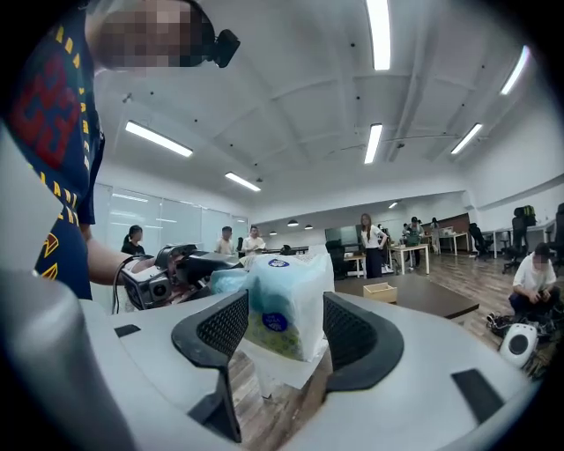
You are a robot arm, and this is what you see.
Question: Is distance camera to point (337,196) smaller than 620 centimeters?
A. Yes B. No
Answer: A

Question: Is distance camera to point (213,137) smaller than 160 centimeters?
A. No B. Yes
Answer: A

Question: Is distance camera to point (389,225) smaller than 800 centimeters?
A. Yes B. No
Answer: A

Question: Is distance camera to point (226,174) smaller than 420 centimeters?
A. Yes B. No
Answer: A

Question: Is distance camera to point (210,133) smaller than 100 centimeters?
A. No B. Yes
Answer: A

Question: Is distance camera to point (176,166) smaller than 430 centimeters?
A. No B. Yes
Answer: B

